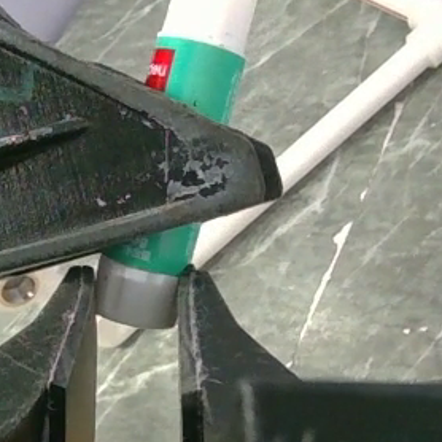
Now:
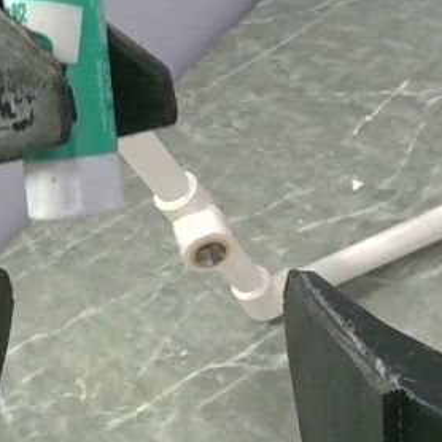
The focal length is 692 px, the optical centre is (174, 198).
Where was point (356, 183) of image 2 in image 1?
hidden
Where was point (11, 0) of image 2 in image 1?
moved
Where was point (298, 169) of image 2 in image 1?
hidden
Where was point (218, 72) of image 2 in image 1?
hidden
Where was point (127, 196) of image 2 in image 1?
out of view
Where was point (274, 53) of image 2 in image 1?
hidden
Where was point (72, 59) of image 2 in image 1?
moved
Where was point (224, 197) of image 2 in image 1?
hidden
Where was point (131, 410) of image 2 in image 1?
out of view
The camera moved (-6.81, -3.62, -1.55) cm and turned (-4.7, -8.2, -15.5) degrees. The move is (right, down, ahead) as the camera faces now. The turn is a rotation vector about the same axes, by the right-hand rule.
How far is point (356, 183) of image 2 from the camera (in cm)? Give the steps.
Match in image 1: hidden, so can't triangulate
Estimated depth ≈ 64.6 cm
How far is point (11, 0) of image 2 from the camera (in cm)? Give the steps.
Match in image 1: it moved, so can't triangulate
Estimated depth ≈ 13.0 cm
